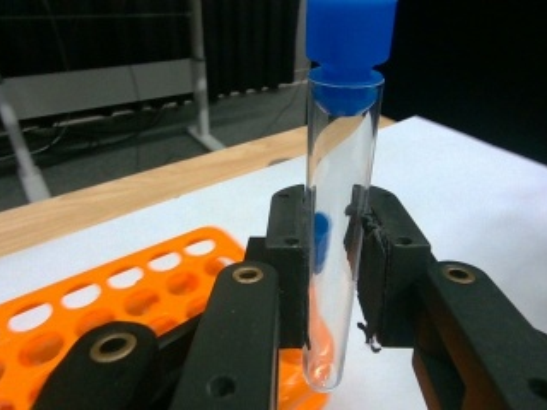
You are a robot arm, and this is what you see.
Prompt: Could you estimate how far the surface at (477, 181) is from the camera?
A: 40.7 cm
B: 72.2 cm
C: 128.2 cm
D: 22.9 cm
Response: A: 40.7 cm

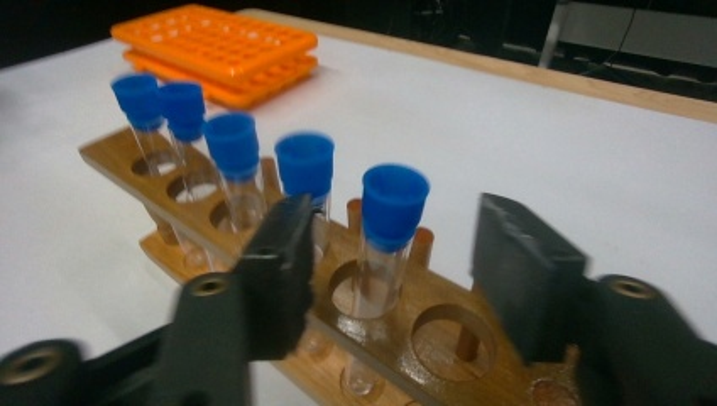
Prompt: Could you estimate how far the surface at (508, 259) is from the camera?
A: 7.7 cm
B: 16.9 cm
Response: A: 7.7 cm

